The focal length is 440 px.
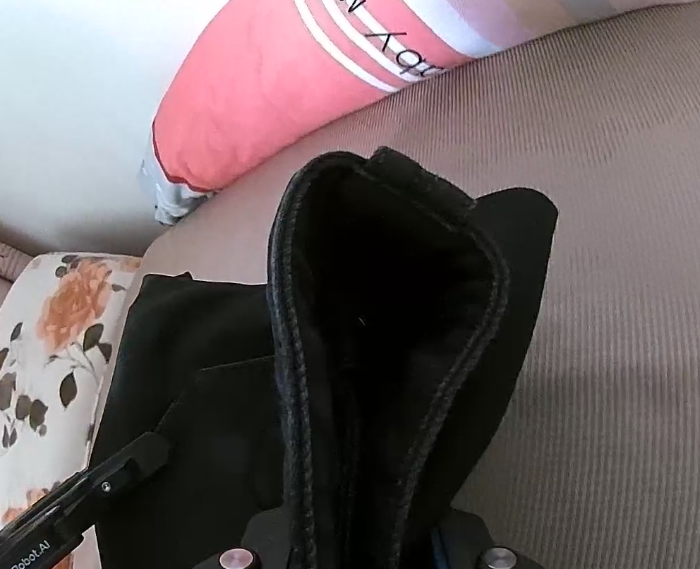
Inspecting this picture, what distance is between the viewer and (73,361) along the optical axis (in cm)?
63.1

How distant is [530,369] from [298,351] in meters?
0.137

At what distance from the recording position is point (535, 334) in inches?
7.32

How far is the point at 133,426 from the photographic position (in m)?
0.219

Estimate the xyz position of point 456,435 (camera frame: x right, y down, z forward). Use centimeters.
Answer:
(2.3, 3.2, 8.6)

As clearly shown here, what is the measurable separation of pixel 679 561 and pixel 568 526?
1.98 inches

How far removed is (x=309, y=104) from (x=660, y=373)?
387 millimetres

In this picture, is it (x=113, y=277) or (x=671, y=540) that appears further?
(x=113, y=277)

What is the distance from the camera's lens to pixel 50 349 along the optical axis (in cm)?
64.9

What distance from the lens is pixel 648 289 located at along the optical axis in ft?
0.517

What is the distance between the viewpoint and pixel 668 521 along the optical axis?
109mm

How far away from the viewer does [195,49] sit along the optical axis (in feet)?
1.419

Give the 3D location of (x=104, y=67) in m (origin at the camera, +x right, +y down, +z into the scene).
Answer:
(-0.344, -0.326, 0.490)

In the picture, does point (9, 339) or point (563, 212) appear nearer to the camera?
point (563, 212)

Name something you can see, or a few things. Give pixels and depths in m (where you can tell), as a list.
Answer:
- floral pillow (48,352): 0.646 m
- pants (387,324)

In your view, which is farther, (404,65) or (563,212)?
(404,65)

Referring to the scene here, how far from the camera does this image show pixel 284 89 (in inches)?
15.80

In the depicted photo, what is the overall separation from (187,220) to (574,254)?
0.545 metres
